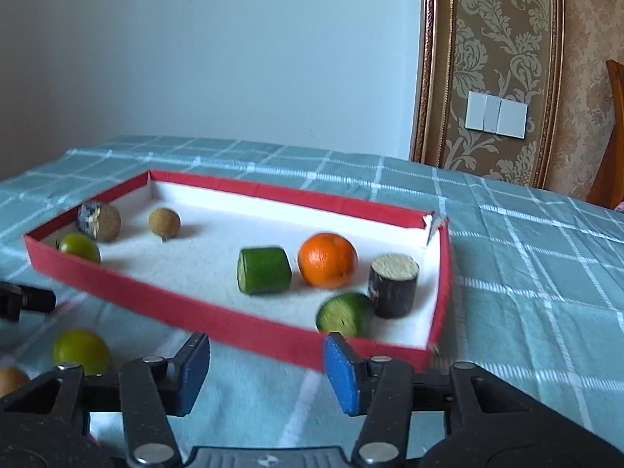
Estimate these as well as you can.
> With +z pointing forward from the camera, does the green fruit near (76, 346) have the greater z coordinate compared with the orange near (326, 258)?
No
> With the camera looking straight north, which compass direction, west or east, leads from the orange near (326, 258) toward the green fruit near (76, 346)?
West
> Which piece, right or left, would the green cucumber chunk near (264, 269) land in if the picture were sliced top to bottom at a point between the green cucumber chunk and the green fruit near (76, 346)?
Right
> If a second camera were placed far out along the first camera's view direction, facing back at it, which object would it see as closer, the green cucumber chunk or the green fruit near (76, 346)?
The green cucumber chunk
